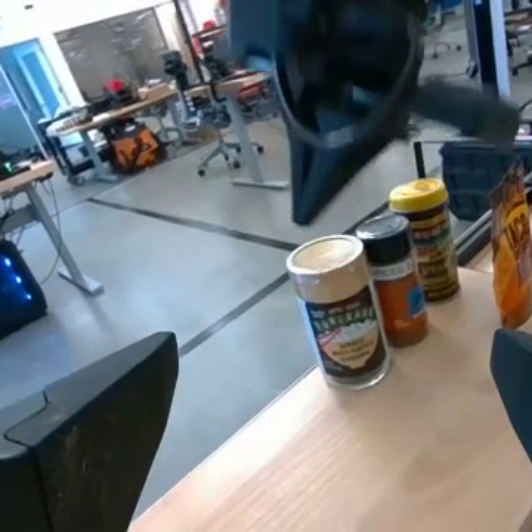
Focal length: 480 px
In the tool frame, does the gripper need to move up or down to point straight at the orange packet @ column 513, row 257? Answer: down
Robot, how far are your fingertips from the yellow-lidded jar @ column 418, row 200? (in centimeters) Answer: approx. 32.4 cm
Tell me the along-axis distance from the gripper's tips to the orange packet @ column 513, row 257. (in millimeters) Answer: approx. 252 mm
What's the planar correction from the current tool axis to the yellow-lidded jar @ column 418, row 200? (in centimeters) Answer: right by 10.2 cm, then down by 2.8 cm
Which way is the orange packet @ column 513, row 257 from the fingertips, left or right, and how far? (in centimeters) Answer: right by 16.4 cm
